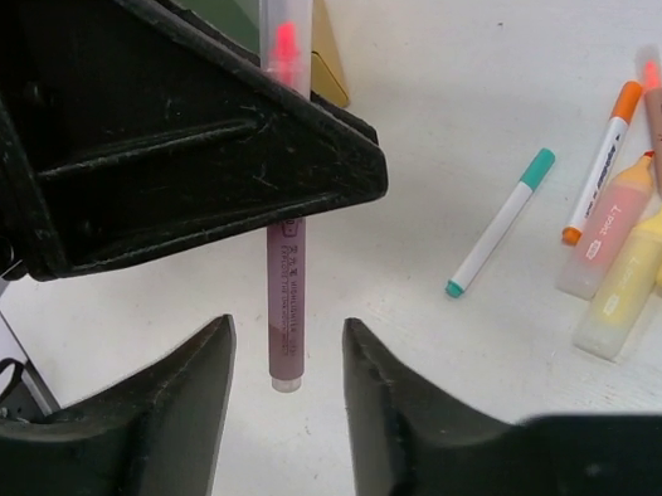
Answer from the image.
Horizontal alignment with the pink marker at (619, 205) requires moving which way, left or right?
right

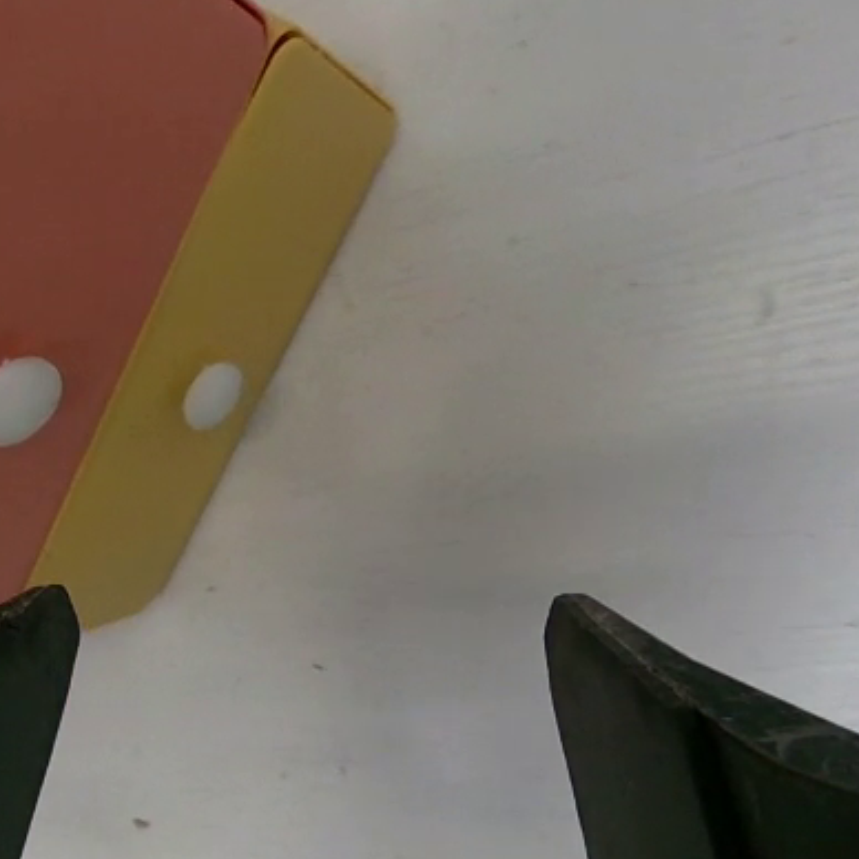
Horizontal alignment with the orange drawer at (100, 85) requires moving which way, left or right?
left

